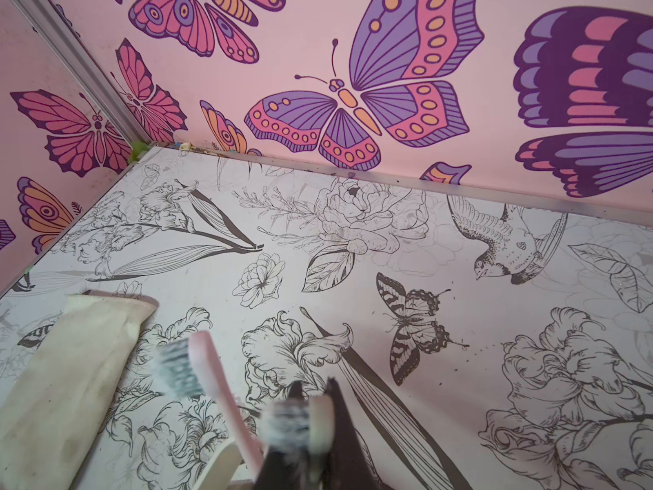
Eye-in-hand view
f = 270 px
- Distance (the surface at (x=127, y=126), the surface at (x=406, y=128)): 20.4 in
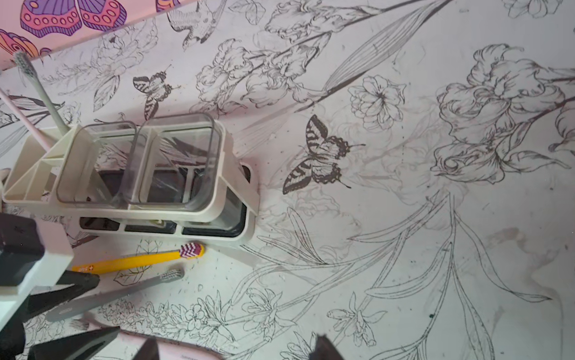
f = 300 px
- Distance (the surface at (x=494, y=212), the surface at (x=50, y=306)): 15.6 in
